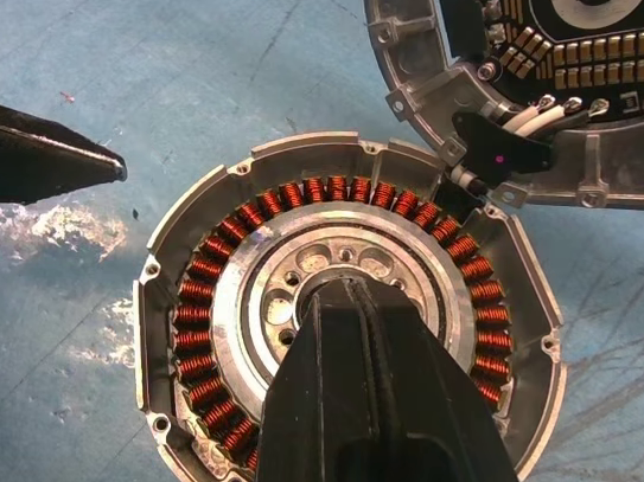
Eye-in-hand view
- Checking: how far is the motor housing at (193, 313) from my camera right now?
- 0.111 meters
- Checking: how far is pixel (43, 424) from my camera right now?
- 0.126 meters
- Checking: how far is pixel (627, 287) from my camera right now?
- 0.152 meters
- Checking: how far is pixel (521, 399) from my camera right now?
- 0.108 meters
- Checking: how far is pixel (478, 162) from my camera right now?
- 0.111 meters
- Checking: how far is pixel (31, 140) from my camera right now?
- 0.106 meters
